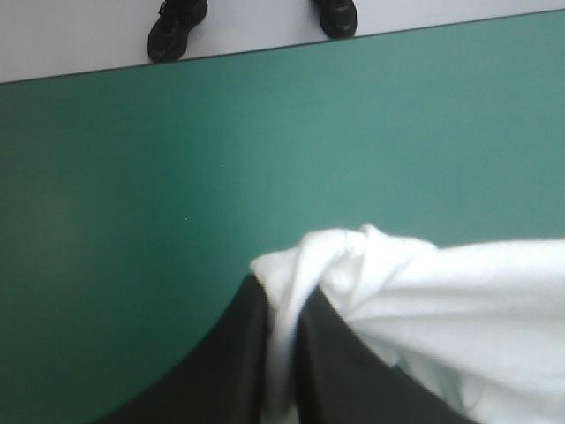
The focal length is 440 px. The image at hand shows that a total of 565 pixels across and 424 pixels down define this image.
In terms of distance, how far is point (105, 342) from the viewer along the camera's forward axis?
23.5 centimetres

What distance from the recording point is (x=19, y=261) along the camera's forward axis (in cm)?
25.6

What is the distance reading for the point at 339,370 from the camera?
0.073m

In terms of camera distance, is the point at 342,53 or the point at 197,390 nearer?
the point at 197,390

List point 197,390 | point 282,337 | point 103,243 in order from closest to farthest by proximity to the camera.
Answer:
point 197,390 → point 282,337 → point 103,243

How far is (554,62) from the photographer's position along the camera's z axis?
1.015 feet

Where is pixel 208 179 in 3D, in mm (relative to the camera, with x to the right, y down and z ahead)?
(-44, -7, 276)

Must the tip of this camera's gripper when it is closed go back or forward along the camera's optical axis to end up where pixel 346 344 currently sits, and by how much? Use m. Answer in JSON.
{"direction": "back", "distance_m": 0.039}

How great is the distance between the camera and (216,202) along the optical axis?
26.9 centimetres

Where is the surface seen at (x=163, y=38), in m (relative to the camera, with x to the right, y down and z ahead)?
(-0.334, -0.441, 1.275)

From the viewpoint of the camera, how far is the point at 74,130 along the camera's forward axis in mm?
294

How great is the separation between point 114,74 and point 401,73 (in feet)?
0.668

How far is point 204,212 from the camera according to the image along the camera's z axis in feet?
0.874

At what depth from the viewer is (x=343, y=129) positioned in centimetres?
29.0

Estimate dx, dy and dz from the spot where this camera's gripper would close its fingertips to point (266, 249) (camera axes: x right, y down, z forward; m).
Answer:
(-0.009, 0.003, 0.135)

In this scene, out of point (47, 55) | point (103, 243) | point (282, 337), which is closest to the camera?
point (282, 337)

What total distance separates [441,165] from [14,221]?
0.265 metres

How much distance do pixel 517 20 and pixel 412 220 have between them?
0.608 feet

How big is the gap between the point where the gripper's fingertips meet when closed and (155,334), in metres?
0.142

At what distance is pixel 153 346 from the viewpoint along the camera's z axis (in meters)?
0.233

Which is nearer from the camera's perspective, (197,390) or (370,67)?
(197,390)

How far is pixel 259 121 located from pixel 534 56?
200 millimetres

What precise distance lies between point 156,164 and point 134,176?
0.015 m

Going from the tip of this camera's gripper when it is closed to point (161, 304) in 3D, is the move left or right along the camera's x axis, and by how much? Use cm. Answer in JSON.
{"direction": "left", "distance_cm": 6.6}

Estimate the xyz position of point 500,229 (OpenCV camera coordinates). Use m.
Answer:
(0.130, 0.023, 0.258)

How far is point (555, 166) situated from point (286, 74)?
0.184 m
